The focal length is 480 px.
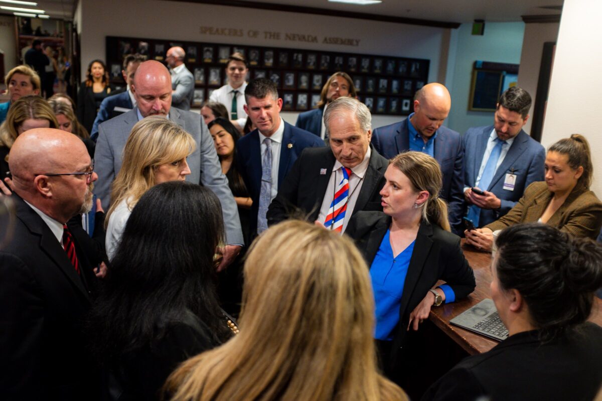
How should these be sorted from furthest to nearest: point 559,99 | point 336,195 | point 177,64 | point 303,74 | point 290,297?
point 303,74, point 177,64, point 559,99, point 336,195, point 290,297

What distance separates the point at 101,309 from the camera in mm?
1442

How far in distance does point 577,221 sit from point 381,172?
1.18 meters

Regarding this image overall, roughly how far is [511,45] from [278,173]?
913 centimetres

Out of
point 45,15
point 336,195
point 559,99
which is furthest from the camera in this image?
point 45,15

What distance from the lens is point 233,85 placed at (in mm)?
5895

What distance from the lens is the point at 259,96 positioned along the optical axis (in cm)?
329

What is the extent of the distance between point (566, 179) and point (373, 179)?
1167mm

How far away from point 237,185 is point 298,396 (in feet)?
9.62

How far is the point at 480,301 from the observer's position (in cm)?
226

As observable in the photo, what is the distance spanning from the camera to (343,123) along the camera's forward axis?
256 cm

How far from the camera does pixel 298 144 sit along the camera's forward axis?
3.38m

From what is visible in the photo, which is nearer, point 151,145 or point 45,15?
point 151,145

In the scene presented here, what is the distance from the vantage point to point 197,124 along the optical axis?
9.88 ft

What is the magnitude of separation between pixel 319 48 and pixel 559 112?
19.7 feet

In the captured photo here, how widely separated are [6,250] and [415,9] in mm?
7760

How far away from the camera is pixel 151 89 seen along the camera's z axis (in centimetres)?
287

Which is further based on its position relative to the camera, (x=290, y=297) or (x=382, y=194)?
(x=382, y=194)

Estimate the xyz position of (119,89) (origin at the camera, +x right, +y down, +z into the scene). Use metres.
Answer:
(-2.40, -1.47, 6.34)

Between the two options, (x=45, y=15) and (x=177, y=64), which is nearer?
(x=177, y=64)

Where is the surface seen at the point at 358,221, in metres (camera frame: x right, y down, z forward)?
(0.29, 0.11, 2.43)

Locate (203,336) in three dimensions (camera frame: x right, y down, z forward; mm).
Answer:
(-267, 374, 1318)

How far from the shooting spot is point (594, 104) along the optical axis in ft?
9.86
